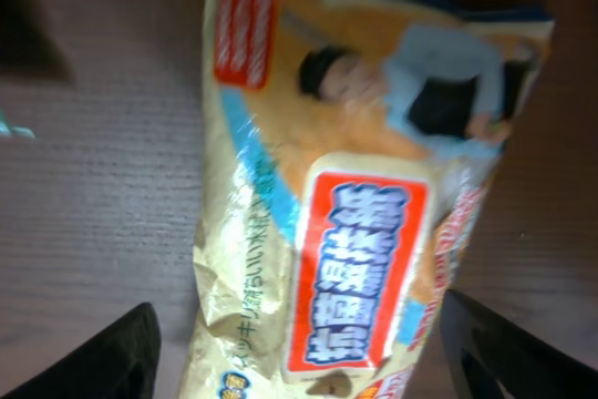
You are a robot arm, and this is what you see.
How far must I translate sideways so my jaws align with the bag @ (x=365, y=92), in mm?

22 millimeters to the right

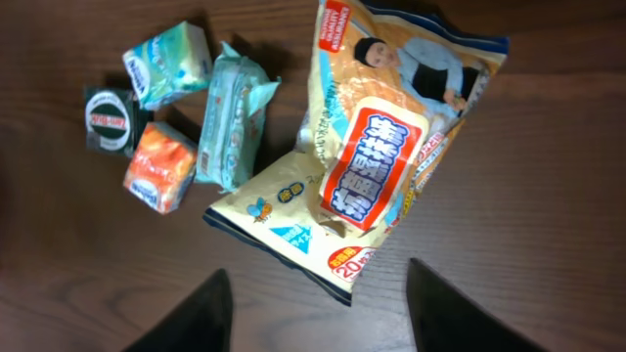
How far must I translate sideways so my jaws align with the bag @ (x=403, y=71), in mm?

54 millimeters to the right

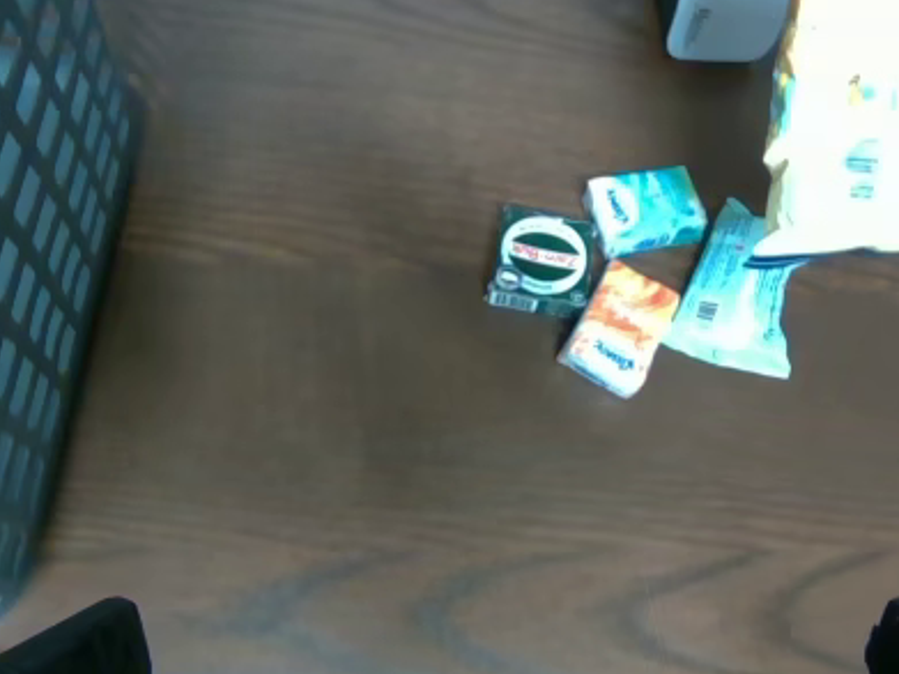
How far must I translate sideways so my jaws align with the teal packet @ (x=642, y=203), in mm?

92 millimeters to the right

